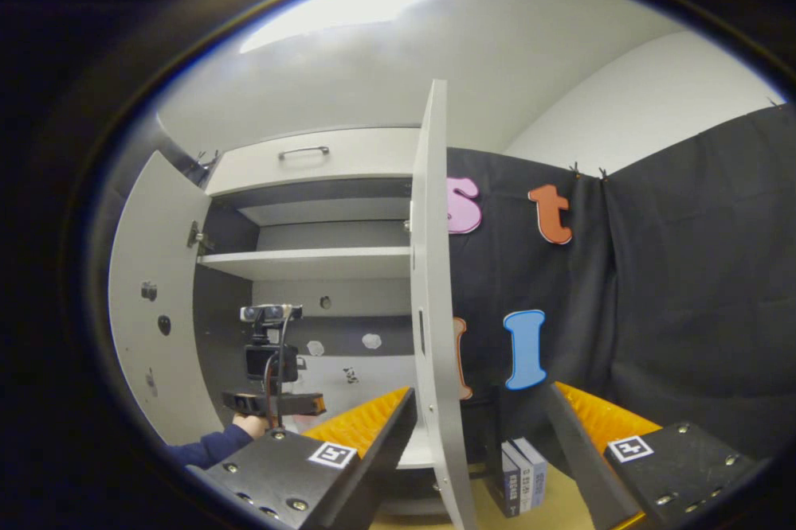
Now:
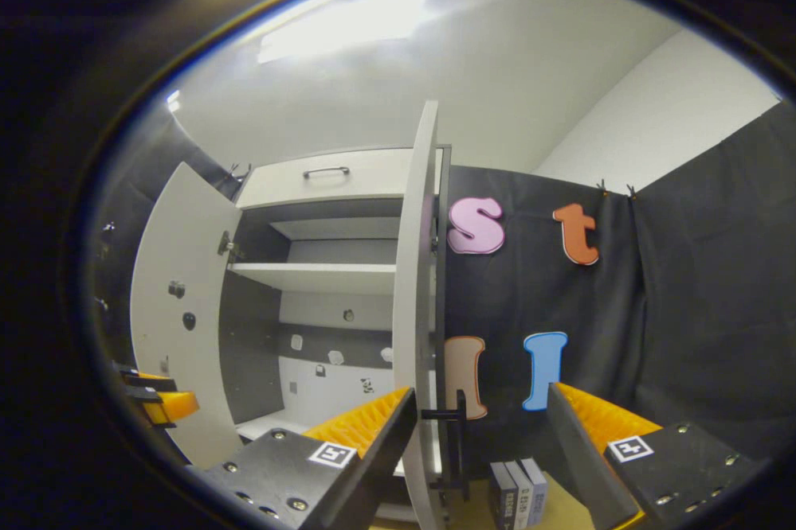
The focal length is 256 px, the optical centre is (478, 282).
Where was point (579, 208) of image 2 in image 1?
[553, 189]
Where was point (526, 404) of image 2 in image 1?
[509, 383]
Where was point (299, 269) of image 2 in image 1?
[276, 257]
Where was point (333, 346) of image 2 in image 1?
[311, 336]
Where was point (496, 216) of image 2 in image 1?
[472, 196]
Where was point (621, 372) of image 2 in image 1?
[596, 349]
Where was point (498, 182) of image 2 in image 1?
[474, 163]
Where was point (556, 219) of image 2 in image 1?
[531, 199]
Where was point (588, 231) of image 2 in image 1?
[562, 211]
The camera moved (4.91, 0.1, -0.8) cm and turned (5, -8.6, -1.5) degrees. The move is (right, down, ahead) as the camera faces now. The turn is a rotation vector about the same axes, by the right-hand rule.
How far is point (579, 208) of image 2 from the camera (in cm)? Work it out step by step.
Same point in image 1: (553, 189)
Lens distortion: too large to triangulate
Depth by eye ≈ 93.1 cm
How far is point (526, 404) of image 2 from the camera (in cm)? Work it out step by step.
Same point in image 1: (509, 383)
Lens distortion: too large to triangulate
Depth by eye ≈ 73.1 cm
